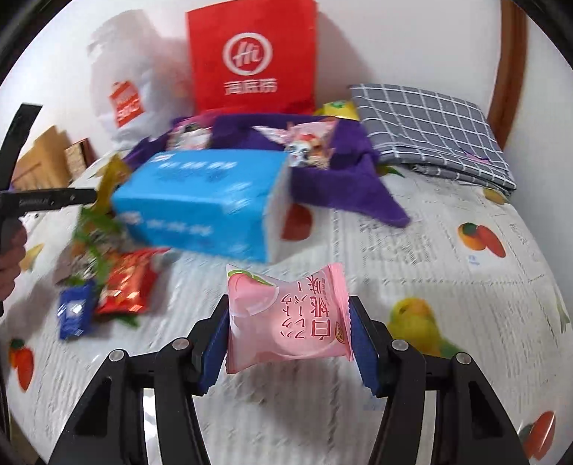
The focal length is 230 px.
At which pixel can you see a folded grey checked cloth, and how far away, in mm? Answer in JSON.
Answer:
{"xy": [431, 130], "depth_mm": 328}

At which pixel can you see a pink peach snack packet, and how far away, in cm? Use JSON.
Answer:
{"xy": [286, 316], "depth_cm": 9.6}

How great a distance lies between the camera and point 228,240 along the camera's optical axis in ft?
0.55

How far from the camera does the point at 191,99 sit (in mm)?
393

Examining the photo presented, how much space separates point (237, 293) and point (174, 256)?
0.386 feet

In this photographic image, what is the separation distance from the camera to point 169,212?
162 mm

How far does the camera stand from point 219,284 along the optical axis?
16.6cm

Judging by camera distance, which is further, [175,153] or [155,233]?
[175,153]

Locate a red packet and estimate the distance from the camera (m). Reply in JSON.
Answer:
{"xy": [127, 282], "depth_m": 0.139}

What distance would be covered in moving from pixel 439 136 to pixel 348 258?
331 millimetres

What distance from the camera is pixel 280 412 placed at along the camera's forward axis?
98mm

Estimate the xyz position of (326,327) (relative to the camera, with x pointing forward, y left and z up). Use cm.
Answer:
(9.6, -1.8, -4.3)

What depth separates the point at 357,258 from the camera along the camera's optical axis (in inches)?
7.20

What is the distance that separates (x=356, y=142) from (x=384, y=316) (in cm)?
23.9

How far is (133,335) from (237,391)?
9.0 centimetres

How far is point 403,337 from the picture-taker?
130 mm

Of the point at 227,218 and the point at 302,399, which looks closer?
the point at 302,399

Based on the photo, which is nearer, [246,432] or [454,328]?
[246,432]

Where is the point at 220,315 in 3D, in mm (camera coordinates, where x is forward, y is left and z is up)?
(92, 29, -36)

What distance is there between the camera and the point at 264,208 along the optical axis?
146 mm

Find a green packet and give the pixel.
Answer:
(93, 227)

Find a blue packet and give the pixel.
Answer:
[75, 312]
